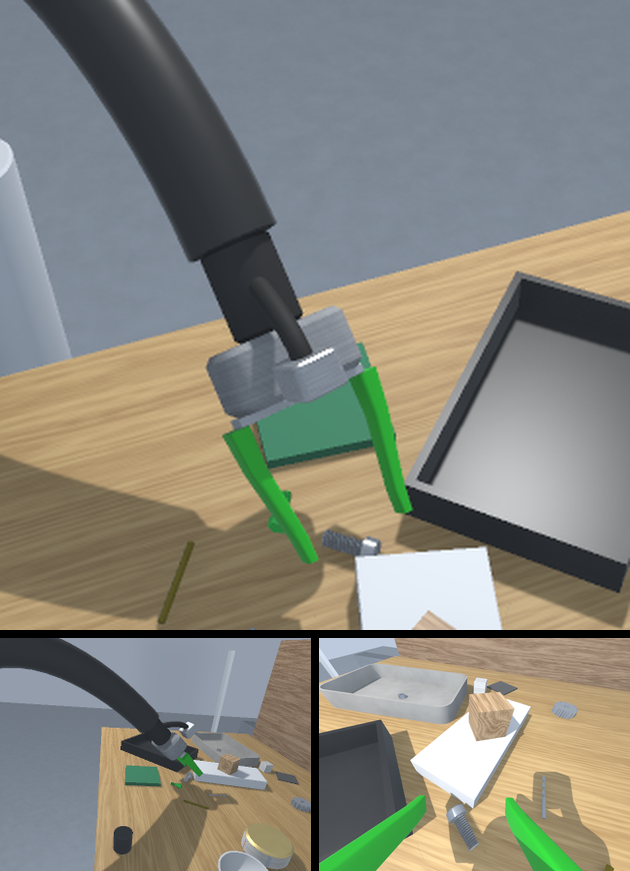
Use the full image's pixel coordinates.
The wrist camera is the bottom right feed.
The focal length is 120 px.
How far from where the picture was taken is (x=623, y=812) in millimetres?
141

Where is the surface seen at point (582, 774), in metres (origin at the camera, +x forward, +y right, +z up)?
(0.171, 0.149, -0.027)

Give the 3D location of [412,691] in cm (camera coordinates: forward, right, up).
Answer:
(29.5, -14.7, 15.1)

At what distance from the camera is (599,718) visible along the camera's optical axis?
26.5 cm

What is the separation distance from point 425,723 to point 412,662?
36.8 centimetres

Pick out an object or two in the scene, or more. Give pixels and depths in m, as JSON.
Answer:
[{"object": "cube", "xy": [490, 715], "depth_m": 0.136}, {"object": "tray", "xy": [395, 684], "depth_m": 0.313}, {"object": "gear", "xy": [564, 710], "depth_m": 0.249}, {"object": "nut", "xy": [401, 695], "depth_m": 0.265}, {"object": "bolt", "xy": [462, 825], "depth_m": 0.113}, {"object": "box", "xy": [467, 757], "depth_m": 0.144}]

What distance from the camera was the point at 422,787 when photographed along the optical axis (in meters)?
0.147

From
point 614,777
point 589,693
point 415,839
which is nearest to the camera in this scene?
point 415,839

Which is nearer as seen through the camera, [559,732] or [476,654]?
[559,732]

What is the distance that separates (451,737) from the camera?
0.164 meters

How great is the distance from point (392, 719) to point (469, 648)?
38.6 centimetres

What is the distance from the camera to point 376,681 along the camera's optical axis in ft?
1.052

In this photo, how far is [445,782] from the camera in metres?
0.124

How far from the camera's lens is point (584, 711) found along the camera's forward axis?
28.0cm

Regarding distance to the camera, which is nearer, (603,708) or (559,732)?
(559,732)

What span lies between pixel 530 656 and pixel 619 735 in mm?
339

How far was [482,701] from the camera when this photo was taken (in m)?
0.144

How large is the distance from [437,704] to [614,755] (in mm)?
326
